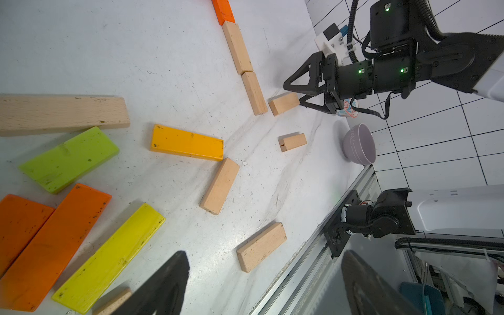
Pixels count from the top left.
I want to touch the yellow block at (83, 289). How should I move, in my own frame? Reply in plain English.
Answer: Head 0.151 meters left, 0.072 meters down and 0.025 meters forward.
From where this photo was taken, how far away is the natural wood block at (252, 253)? Reply in plain English.
Answer: 0.259 meters.
Does the natural wood block at (252, 253) appear on the left or right relative to the tool tip? Reply in plain English.
Answer: Left!
